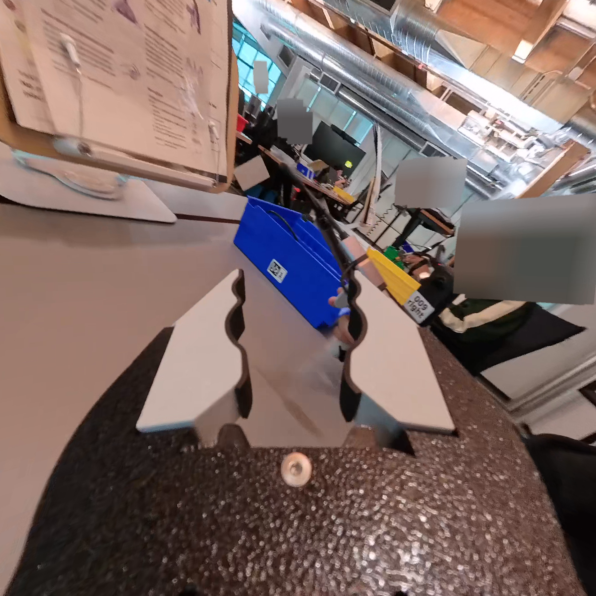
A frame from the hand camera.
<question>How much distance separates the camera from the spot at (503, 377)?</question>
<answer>about 348.6 cm</answer>
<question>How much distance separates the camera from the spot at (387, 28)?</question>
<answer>about 297.2 cm</answer>
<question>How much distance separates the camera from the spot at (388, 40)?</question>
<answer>about 311.7 cm</answer>
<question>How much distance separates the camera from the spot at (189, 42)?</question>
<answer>about 34.0 cm</answer>
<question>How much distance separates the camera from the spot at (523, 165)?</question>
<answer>about 400.2 cm</answer>
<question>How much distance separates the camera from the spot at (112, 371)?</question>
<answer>about 21.3 cm</answer>
